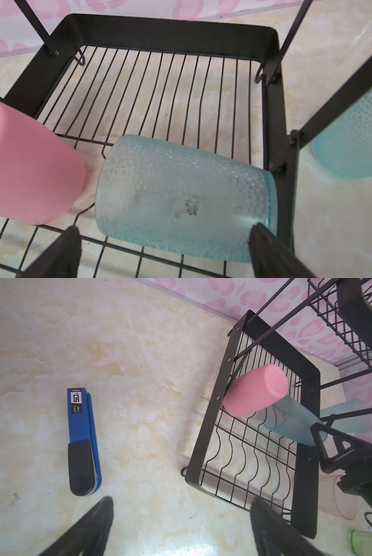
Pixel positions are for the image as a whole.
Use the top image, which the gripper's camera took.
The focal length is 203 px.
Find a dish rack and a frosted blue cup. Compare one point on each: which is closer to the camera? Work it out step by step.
Dish rack: at (157, 30), depth ≈ 27.6 cm
Frosted blue cup: at (182, 195), depth ≈ 13.1 cm
Depths: 13.1 < 27.6
Closer: frosted blue cup
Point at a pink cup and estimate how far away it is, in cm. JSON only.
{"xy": [0, 161], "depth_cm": 12.9}
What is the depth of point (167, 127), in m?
0.259
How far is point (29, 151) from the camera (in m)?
0.144
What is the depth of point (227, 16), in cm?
38.4
